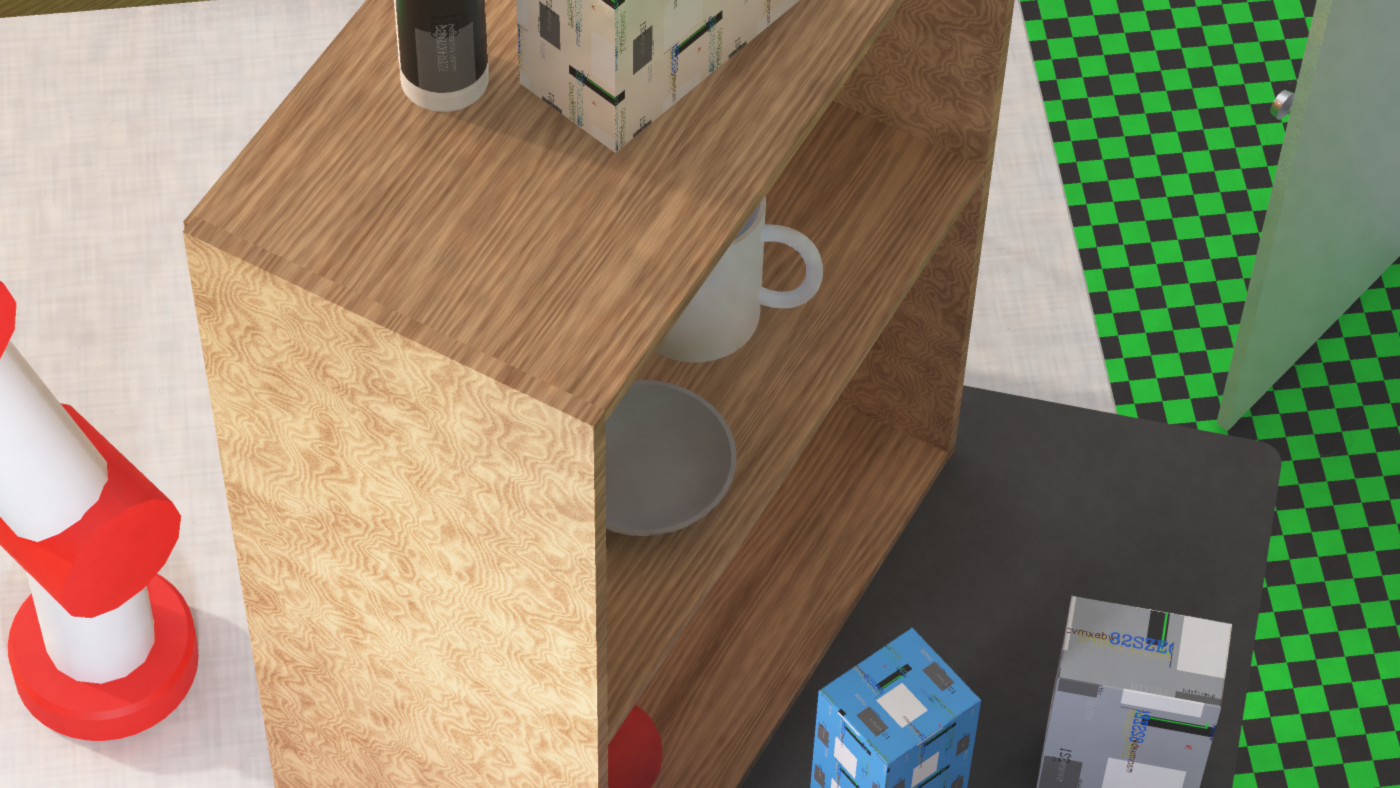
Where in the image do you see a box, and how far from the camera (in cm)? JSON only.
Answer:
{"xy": [1133, 698], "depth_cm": 218.4}

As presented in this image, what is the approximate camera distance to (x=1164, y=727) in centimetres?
220.4

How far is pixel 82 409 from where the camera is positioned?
97.88 inches

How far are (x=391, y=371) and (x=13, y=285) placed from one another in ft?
2.810

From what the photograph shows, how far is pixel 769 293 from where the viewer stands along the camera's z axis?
210.9 cm

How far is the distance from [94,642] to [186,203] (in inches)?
17.15

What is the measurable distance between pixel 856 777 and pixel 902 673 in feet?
0.235

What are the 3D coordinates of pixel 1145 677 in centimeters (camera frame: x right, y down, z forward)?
(27.4, 17.4, 218.3)

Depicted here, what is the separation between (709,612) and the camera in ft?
7.823

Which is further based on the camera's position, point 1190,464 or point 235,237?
point 1190,464

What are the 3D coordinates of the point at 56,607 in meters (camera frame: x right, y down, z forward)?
(-0.408, 0.135, 2.247)

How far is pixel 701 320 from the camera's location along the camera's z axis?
2.082m

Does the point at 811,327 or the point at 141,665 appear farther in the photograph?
the point at 141,665

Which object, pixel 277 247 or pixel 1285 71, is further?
pixel 1285 71

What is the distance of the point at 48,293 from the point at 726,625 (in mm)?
561

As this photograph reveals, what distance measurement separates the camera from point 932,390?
7.926ft

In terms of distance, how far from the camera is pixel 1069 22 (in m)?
3.843

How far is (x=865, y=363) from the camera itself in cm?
243.3
